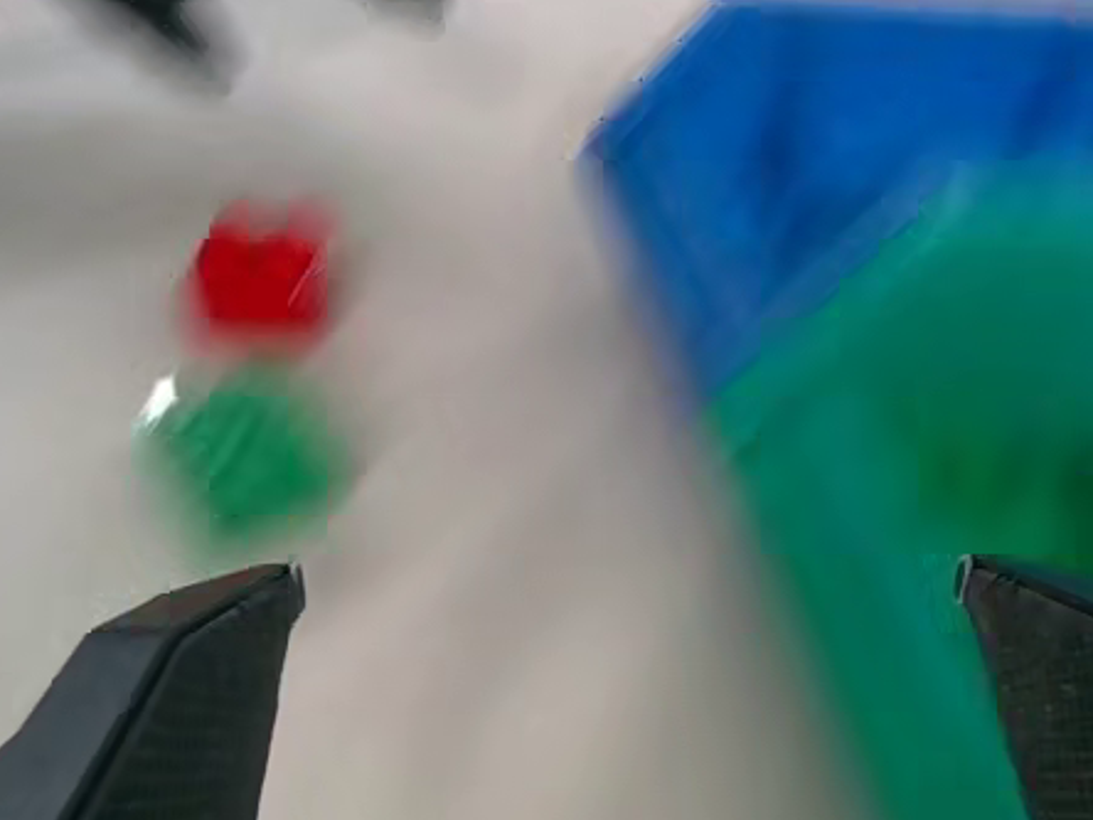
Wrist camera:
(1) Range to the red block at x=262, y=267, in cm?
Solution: 24.2
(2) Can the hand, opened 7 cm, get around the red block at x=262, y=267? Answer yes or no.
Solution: yes
